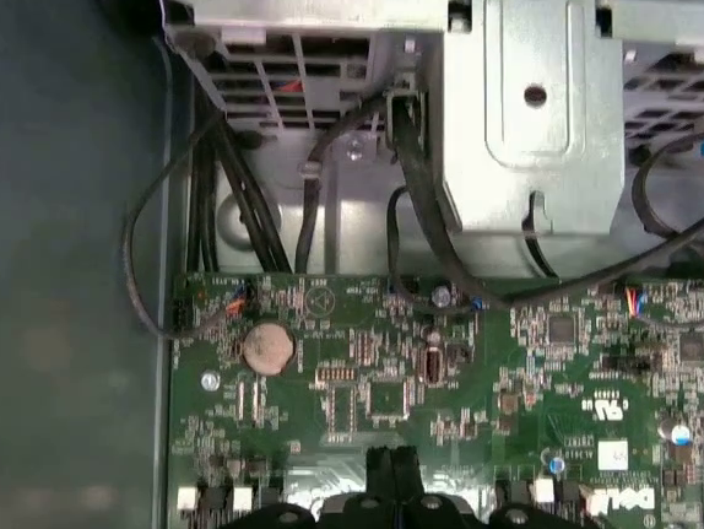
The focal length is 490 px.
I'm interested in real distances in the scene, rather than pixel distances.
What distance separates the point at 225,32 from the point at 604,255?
0.604 ft

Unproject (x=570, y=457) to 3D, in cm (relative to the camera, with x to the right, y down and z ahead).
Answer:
(9.3, 8.2, 20.2)

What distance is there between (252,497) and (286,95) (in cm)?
15.0

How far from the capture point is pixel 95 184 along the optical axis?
14.5cm

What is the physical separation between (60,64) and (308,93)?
0.077 metres

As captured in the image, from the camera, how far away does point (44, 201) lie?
12.2 centimetres

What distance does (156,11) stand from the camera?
6.14 inches

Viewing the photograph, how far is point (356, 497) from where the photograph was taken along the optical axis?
4.38 inches

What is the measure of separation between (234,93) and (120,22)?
40 millimetres

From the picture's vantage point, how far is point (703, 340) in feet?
0.675

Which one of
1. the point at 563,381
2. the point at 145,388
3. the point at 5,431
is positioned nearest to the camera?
the point at 5,431

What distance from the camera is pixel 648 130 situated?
20.3 cm

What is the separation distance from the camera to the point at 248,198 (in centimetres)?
21.2

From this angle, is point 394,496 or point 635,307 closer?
point 394,496

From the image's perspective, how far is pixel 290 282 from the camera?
20.4 centimetres

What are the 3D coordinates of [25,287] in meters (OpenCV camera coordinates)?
(-0.077, 0.006, 0.115)

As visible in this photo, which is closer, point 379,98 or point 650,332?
point 379,98
